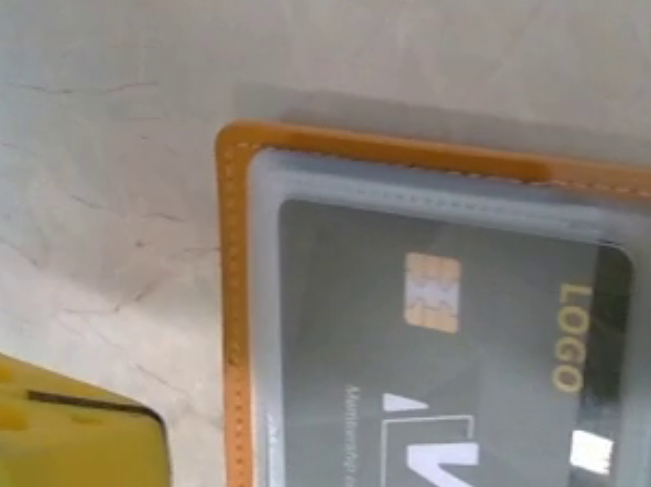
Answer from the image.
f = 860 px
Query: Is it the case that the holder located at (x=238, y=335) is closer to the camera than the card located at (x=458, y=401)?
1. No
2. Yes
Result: 1
